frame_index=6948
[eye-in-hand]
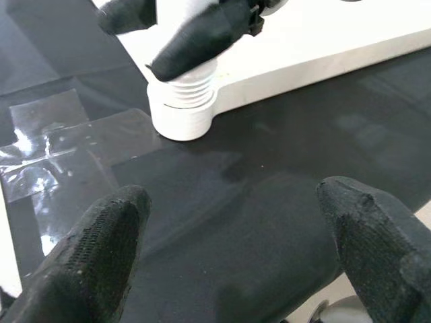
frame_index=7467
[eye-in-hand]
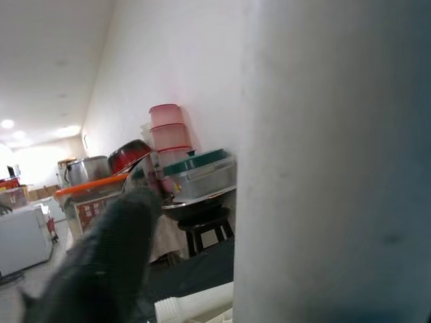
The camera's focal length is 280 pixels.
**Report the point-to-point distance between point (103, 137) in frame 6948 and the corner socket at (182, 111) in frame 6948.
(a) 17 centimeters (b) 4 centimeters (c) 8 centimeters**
(c)

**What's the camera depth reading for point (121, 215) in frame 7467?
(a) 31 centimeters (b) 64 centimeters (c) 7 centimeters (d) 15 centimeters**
(c)

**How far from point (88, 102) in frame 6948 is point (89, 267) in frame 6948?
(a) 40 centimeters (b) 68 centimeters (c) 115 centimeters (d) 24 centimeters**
(d)

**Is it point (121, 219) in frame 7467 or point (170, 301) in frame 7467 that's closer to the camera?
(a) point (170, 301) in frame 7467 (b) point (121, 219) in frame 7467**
(b)

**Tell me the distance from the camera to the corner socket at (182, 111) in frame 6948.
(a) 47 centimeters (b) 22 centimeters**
(b)

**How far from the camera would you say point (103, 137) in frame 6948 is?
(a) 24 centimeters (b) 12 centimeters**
(a)

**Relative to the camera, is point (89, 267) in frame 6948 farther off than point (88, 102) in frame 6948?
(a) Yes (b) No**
(b)

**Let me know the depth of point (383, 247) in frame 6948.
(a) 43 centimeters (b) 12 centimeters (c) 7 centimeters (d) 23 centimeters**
(c)

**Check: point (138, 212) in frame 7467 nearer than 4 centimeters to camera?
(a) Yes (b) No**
(b)

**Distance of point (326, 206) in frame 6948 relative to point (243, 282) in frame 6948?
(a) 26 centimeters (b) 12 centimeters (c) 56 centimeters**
(b)

